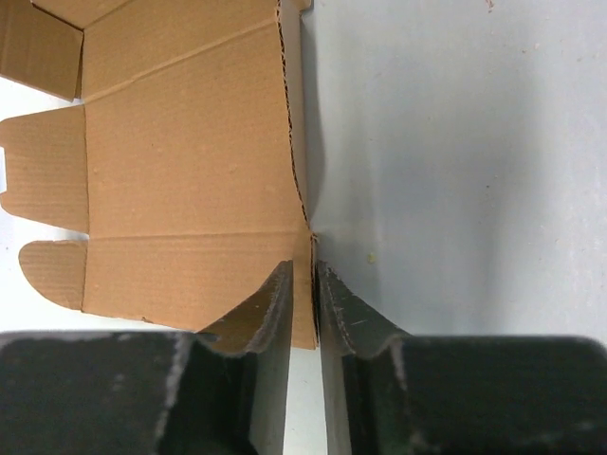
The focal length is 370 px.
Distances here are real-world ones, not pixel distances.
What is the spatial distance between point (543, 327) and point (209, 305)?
5.66 inches

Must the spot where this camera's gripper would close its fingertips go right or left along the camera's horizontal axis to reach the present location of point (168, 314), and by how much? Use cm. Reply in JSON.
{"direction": "left", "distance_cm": 7.6}

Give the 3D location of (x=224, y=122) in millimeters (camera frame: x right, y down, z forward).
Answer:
(-41, -52, 180)

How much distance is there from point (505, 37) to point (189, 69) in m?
0.148

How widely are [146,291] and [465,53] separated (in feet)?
0.646

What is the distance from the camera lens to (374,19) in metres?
0.142

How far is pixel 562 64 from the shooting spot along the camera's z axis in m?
0.111

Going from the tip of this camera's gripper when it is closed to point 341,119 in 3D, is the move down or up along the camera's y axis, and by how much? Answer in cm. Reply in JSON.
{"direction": "up", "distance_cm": 6.1}

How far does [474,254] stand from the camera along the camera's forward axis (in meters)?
0.125

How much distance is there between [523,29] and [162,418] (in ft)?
0.465

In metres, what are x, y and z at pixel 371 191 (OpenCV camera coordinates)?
(0.025, -0.015, 0.144)

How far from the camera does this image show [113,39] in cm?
22.8

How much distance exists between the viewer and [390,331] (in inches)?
3.19

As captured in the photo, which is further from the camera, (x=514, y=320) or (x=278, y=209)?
(x=278, y=209)

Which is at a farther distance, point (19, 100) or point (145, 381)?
point (19, 100)

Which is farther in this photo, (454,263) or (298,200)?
(298,200)

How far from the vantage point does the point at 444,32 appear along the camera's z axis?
12.9 centimetres

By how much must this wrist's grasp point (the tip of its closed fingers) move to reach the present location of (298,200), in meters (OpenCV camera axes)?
(-0.003, -0.029, 0.009)

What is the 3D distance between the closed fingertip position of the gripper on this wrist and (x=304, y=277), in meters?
0.008

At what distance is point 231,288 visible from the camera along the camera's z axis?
0.179 metres

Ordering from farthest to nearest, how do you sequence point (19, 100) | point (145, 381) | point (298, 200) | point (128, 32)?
point (19, 100), point (128, 32), point (298, 200), point (145, 381)

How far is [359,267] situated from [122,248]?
156 mm

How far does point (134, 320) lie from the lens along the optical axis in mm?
224

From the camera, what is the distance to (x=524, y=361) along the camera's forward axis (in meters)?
0.032

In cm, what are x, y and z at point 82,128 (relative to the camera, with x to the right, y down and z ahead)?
(-15.2, -6.8, 24.6)

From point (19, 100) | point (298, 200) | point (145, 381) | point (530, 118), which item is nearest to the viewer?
point (145, 381)
